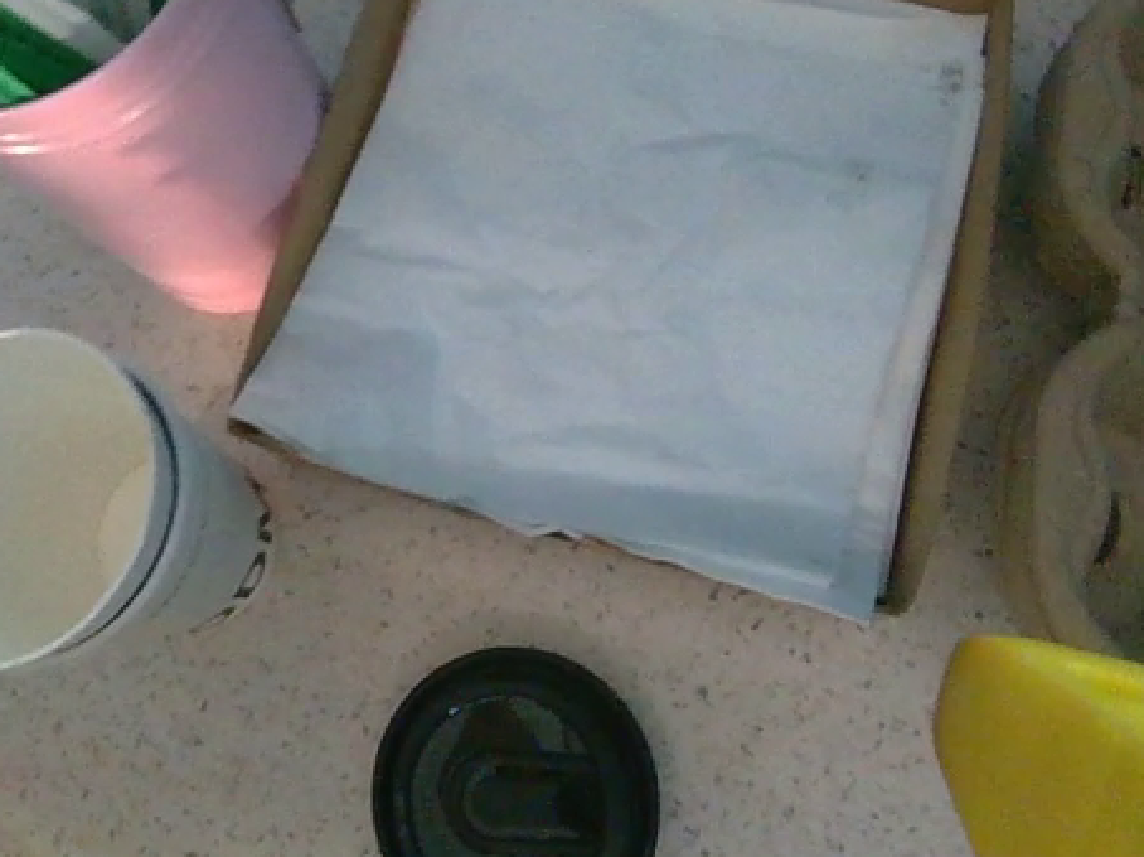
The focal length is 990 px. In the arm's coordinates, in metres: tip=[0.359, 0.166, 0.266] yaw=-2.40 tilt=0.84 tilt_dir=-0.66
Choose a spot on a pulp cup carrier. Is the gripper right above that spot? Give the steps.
Pulp cup carrier: at (1132, 391)
Going straight down, the gripper lands at: (581, 698)
Error right in the picture ≈ 0.153 m
Error up in the picture ≈ 0.075 m
Picture right, in the arm's axes = (cos(yaw), sin(yaw)) = (cos(-2.40), sin(-2.40)) = (-0.737, -0.675)
Picture up, in the arm's axes = (-sin(yaw), cos(yaw)) = (0.675, -0.737)
Move = error right × picture right + error up × picture up = 0.153 × (-0.737, -0.675) + 0.075 × (0.675, -0.737) = (-0.062, -0.159) m
Goal = tip + move = (0.359, 0.166) + (-0.062, -0.159) = (0.297, 0.007) m
Length of the move = √((-0.062)² + (-0.159)²) = 0.171 m
Lined up (within 0.02 m)? 0.171 ≥ 0.02, so no
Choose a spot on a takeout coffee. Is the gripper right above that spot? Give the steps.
Takeout coffee: at (26, 505)
Going straight down, the gripper lands at: (581, 698)
Error right in the picture ≈ -0.172 m
Error up in the picture ≈ 0.058 m
Picture right, in the arm's axes = (cos(yaw), sin(yaw)) = (cos(-2.40), sin(-2.40)) = (-0.737, -0.675)
Picture up, in the arm's axes = (-sin(yaw), cos(yaw)) = (0.675, -0.737)
Move = error right × picture right + error up × picture up = -0.172 × (-0.737, -0.675) + 0.058 × (0.675, -0.737) = (0.166, 0.073) m
Goal = tip + move = (0.359, 0.166) + (0.166, 0.073) = (0.525, 0.239) m
Length of the move = √(0.166² + 0.073²) = 0.181 m
Lined up (within 0.02 m)? 0.181 ≥ 0.02, so no
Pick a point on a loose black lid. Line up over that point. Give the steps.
Loose black lid: at (515, 787)
Going straight down, the gripper lands at: (581, 698)
Error right in the picture ≈ -0.022 m
Error up in the picture ≈ -0.025 m
Picture right, in the arm's axes = (cos(yaw), sin(yaw)) = (cos(-2.40), sin(-2.40)) = (-0.737, -0.675)
Picture up, in the arm's axes = (-sin(yaw), cos(yaw)) = (0.675, -0.737)
Move = error right × picture right + error up × picture up = -0.022 × (-0.737, -0.675) + (-0.025) × (0.675, -0.737) = (-0.001, 0.033) m
Goal = tip + move = (0.359, 0.166) + (-0.001, 0.033) = (0.358, 0.199) m
Length of the move = √((-0.001)² + 0.033²) = 0.033 m
Lined up to begin with (within 0.02 m)? 0.033 ≥ 0.02, so no
